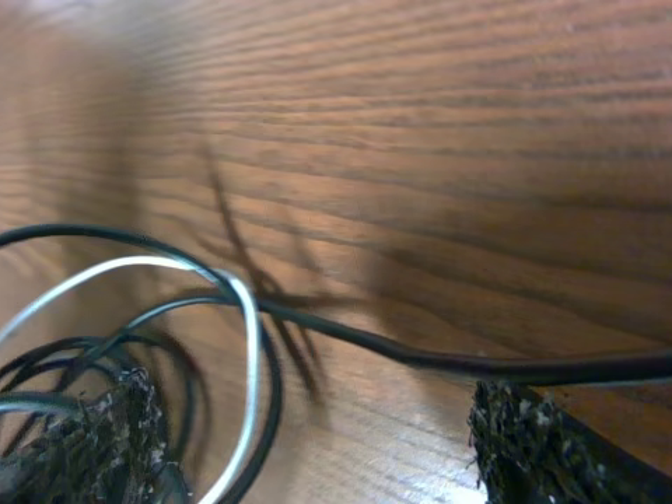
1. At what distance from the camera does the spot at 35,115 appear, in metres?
0.341 m
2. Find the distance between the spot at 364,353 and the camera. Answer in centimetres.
14.1 cm
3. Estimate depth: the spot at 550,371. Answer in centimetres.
11.1 cm
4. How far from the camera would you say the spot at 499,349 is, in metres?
0.119 m
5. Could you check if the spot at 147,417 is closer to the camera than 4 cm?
no
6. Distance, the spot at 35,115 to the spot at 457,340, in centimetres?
37.0 cm
